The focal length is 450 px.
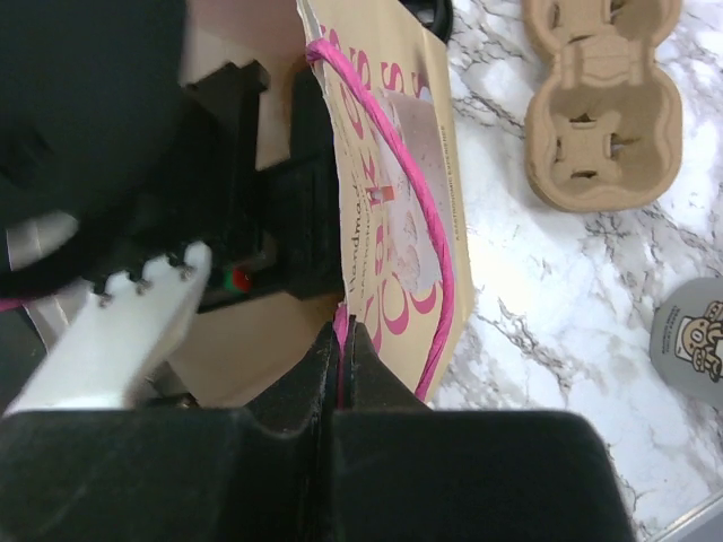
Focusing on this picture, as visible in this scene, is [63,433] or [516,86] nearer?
[63,433]

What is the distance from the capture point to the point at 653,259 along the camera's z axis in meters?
0.381

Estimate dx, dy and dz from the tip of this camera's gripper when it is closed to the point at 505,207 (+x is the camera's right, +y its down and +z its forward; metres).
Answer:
(0.130, -0.078, 0.240)

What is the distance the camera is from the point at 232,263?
0.131 m

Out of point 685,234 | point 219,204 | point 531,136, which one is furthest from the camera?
point 685,234

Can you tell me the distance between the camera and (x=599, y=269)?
1.264ft

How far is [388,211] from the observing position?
17.2cm

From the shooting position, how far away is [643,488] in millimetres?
394

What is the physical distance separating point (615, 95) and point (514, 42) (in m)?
0.101

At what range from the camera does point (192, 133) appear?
13.5cm

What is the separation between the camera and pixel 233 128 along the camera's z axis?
0.141 metres

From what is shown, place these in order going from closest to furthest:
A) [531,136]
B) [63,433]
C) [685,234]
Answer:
[63,433] → [531,136] → [685,234]

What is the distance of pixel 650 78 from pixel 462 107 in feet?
0.458

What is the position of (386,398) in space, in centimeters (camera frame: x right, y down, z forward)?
(0.4, 2.4, 8.4)

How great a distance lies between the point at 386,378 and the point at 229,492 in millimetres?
62

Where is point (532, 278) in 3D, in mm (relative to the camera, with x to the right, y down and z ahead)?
(148, 4, 391)

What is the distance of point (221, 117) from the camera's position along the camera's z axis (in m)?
0.146

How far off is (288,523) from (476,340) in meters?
0.360

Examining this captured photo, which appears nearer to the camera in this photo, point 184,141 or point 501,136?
point 184,141

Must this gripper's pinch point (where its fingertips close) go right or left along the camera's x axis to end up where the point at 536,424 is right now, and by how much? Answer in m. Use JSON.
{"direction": "right", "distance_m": 0.019}

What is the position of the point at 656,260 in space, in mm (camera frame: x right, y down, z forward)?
(253, -11, 381)

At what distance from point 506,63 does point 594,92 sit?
0.284 ft

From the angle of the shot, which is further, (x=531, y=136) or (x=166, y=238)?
(x=531, y=136)

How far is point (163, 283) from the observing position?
5.27 inches

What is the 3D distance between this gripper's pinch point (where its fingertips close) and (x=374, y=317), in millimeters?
16

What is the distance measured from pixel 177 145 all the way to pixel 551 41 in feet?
0.990

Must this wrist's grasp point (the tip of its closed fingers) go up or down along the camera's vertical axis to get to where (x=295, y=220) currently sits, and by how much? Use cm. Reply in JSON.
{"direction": "up", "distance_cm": 3.6}
